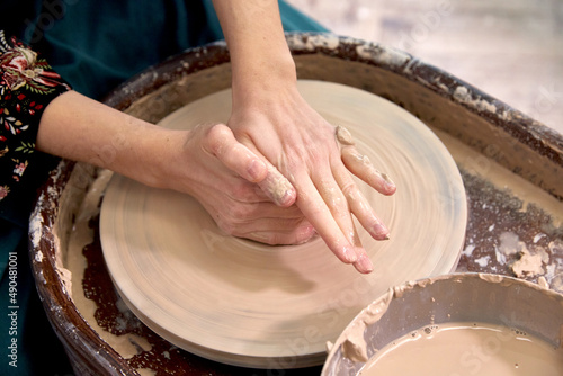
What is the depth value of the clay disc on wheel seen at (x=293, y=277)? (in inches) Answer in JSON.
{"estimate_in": 29.4}
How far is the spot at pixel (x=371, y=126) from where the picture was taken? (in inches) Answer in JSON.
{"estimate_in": 33.8}
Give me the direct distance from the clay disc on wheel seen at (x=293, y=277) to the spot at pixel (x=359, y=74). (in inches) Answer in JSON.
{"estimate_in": 10.5}
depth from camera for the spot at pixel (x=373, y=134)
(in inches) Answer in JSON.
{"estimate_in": 33.5}
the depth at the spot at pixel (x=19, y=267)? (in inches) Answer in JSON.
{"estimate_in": 32.8}
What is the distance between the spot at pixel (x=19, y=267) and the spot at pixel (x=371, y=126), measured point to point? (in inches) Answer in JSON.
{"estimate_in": 14.2}
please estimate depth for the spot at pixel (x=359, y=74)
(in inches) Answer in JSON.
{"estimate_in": 36.1}
